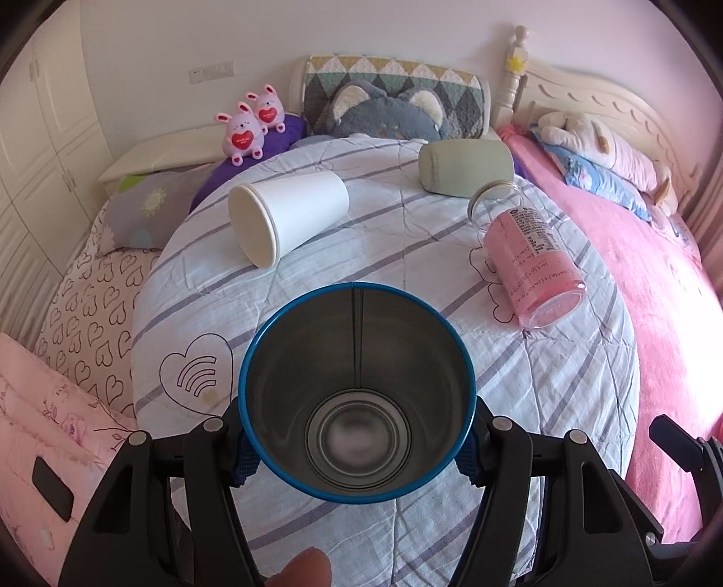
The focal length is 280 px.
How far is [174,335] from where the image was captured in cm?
18.7

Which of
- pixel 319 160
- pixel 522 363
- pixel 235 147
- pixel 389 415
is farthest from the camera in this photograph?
pixel 235 147

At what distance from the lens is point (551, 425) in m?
0.156

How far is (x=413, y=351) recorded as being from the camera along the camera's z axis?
3.88 inches

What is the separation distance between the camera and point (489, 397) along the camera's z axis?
173 mm

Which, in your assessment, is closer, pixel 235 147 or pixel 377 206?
pixel 377 206

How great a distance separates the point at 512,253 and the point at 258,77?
4.259 feet

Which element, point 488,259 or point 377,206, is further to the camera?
point 377,206

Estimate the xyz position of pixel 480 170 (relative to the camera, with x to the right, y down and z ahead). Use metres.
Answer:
(0.141, -0.143, 0.268)

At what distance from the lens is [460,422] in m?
0.073

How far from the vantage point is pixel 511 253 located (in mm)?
198

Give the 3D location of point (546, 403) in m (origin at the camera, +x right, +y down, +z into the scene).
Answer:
(0.148, 0.082, 0.167)

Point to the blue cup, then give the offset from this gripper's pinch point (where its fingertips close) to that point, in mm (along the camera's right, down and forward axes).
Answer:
(357, 393), offset (1, 9, -7)

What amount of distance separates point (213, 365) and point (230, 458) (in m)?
0.131

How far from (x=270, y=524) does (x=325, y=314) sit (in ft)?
0.455

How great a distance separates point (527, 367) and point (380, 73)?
3.347ft

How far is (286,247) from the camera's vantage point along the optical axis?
8.21 inches

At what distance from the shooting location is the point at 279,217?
0.191 metres
